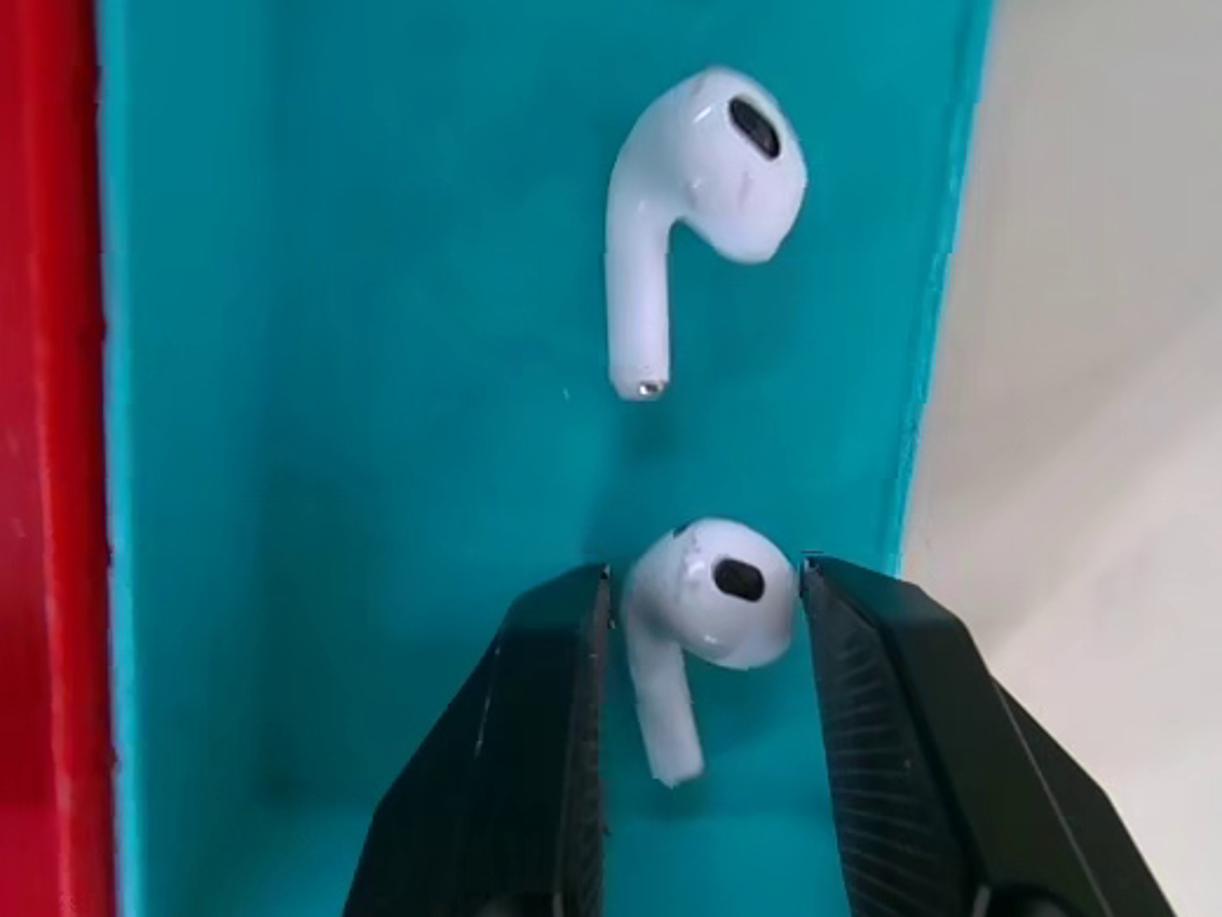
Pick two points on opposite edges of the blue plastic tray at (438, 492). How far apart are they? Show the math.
Real size ~ 8.8 cm
Edge pixels: (111, 492), (906, 492)
Apparent size = 906 - 111 = 795 px
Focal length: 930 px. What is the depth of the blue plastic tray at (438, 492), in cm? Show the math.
Depth = focal length * real size / apparent size = 930 * 8.8 / 795 = 10.3 cm
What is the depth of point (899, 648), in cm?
7.3
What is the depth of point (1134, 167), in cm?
11.2
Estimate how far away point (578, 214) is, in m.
0.104
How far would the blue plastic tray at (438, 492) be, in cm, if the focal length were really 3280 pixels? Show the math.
Depth = focal length * real size / apparent size = 3280 * 8.8 / 795 = 36.3 cm
